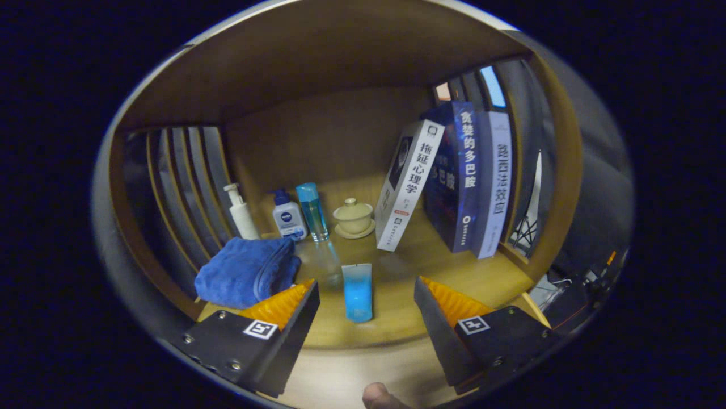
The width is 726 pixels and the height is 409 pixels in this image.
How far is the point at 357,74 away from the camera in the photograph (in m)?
0.247

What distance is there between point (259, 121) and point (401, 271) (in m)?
0.462

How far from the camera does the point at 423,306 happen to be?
118mm

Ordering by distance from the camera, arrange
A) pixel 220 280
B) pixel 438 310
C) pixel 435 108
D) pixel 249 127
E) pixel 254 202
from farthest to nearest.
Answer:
pixel 254 202 → pixel 249 127 → pixel 435 108 → pixel 220 280 → pixel 438 310

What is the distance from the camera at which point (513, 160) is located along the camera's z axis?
0.186 meters

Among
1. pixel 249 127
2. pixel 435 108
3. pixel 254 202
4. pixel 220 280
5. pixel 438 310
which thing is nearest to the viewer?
pixel 438 310

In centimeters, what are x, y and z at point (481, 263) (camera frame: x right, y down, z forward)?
(18.0, 9.2, 24.3)

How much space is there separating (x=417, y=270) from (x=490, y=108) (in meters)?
0.310

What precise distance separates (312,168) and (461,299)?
396 mm

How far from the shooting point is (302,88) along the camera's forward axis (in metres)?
0.266

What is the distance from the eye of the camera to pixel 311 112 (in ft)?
1.122

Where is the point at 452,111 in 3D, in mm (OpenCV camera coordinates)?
(111, -152, 189)

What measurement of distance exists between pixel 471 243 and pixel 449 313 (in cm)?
22.6

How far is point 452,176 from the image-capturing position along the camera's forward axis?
24.6 cm

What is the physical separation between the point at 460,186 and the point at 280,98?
0.396 meters

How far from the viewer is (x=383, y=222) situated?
32.5 cm

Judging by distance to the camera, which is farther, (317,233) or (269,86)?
(317,233)

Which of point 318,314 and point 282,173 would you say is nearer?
point 318,314

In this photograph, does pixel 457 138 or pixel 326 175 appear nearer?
pixel 457 138

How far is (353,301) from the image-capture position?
194mm

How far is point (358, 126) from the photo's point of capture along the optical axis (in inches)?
14.67

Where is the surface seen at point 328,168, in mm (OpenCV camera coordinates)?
(-89, -113, 404)

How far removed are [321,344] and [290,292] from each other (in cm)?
11.5
